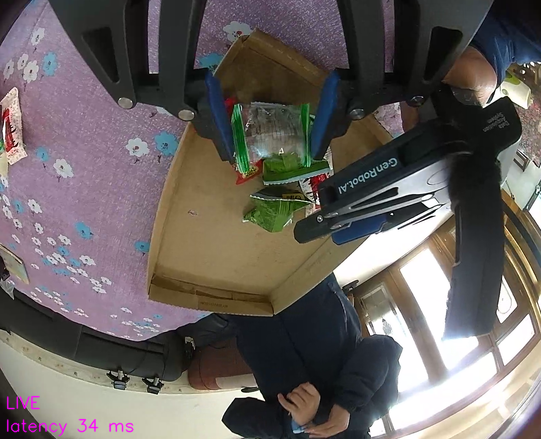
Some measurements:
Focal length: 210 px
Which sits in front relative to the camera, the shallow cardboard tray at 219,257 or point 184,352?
the shallow cardboard tray at 219,257

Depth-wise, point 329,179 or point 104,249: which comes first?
point 329,179

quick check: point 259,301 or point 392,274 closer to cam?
point 259,301

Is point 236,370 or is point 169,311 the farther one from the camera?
point 236,370

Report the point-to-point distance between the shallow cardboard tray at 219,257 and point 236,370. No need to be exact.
roughly 1.30 m

